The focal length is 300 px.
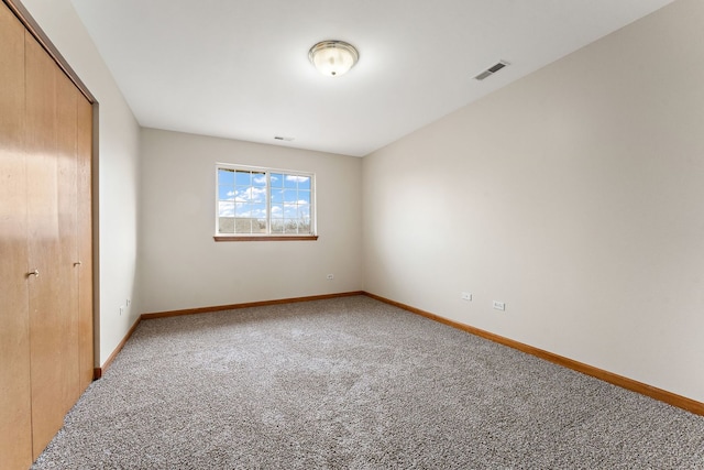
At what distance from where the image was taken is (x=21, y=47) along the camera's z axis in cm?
138

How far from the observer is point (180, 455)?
149 cm

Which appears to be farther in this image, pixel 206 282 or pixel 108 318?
pixel 206 282

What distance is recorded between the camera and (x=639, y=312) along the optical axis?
212 centimetres

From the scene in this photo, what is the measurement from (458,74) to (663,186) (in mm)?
1789

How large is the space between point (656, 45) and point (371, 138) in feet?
10.1

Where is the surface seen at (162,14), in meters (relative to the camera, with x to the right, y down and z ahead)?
(-1.28, -1.49, 2.02)

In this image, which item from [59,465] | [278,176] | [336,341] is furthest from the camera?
[278,176]

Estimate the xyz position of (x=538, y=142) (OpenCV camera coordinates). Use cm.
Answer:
(172, -85, 276)

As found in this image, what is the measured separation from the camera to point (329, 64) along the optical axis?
2.42 metres

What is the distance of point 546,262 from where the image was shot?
8.85 feet

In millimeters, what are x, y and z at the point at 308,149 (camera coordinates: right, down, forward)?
(-734, -1449, 5055)

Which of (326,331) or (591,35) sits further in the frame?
(326,331)

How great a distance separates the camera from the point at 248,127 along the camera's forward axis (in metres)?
4.03

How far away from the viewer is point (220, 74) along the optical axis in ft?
9.00

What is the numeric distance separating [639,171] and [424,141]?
240 centimetres

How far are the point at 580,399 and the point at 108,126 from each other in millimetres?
4209

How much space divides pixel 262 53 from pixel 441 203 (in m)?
2.57

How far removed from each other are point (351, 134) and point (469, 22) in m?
2.41

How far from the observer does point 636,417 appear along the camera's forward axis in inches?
71.5

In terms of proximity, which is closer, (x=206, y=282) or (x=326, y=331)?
(x=326, y=331)

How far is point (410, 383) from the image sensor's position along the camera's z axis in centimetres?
223

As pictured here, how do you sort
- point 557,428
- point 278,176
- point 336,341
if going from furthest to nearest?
point 278,176, point 336,341, point 557,428
